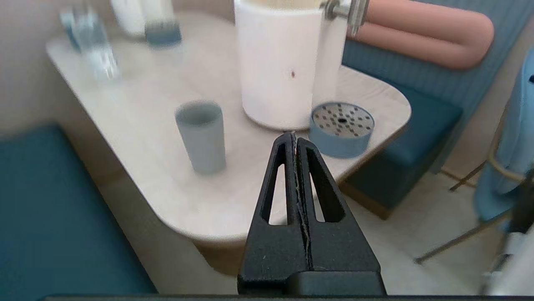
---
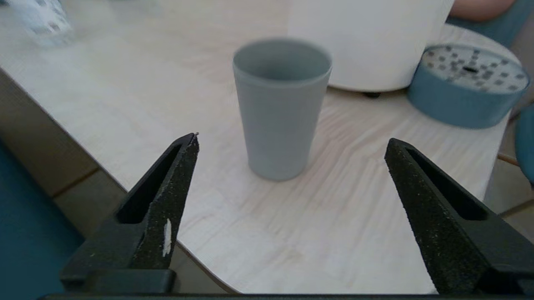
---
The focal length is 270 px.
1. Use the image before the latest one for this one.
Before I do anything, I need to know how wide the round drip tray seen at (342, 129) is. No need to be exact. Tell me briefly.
12 centimetres wide.
